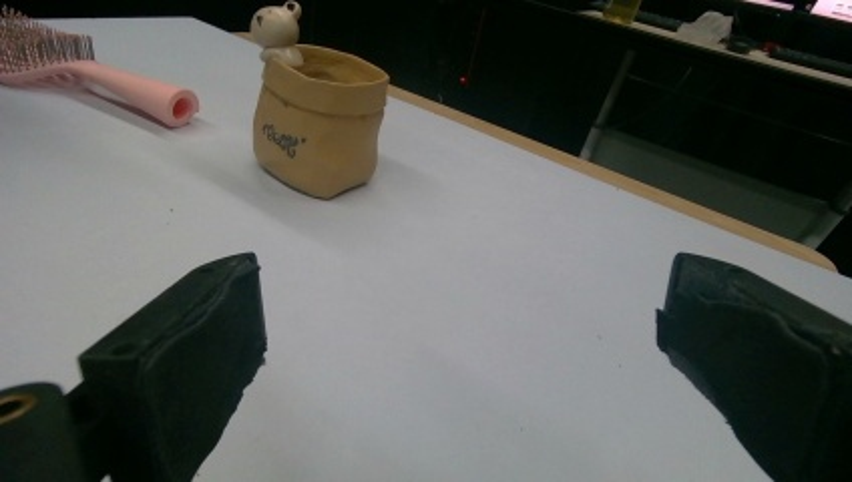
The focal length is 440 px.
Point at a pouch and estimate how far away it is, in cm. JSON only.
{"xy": [320, 121], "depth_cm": 25.3}
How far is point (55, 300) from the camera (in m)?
0.180
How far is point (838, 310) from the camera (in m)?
0.303
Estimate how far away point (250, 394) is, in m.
0.162
